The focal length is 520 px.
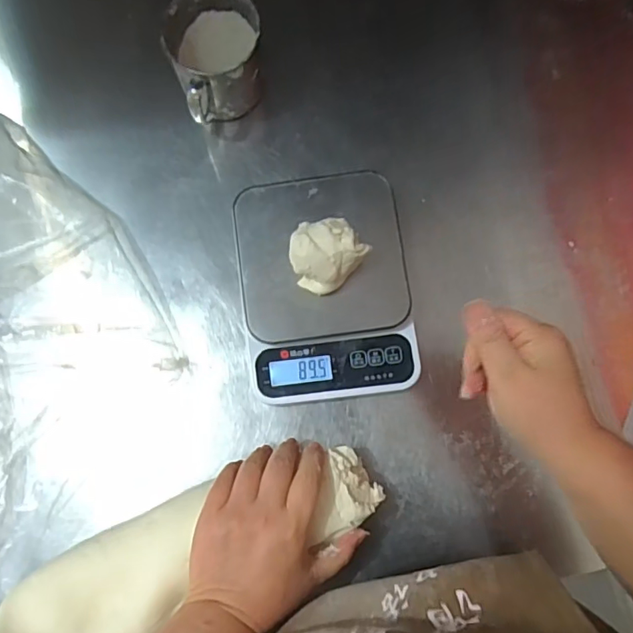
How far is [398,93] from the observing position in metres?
0.525

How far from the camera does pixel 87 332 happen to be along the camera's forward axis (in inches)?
18.31

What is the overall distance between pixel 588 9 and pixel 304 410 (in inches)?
18.75

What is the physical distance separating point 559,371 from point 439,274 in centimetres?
17.5

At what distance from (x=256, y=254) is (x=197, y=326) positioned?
8.9 cm

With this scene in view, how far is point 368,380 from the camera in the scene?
450 mm

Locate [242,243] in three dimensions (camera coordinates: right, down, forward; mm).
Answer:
(-64, -63, 455)

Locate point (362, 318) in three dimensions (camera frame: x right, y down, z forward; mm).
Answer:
(39, 2, 450)

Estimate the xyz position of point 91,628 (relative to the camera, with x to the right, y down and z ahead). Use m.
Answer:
(-0.165, 0.229, 0.366)

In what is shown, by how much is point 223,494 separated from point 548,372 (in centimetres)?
23.3

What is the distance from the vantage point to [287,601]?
350 mm

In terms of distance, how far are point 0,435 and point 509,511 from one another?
0.451 meters

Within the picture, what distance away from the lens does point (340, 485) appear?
1.307 ft

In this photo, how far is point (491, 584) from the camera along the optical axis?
0.246 m

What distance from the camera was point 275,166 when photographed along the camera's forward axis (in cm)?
50.4

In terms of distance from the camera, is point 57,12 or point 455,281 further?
point 57,12

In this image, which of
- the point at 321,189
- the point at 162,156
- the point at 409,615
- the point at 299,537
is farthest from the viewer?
the point at 162,156

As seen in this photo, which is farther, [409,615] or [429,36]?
[429,36]

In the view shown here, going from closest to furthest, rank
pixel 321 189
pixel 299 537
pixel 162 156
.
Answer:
pixel 299 537, pixel 321 189, pixel 162 156

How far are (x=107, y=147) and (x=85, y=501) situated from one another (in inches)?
13.34

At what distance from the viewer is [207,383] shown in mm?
477

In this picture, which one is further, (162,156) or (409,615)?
(162,156)

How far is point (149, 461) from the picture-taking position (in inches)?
18.48
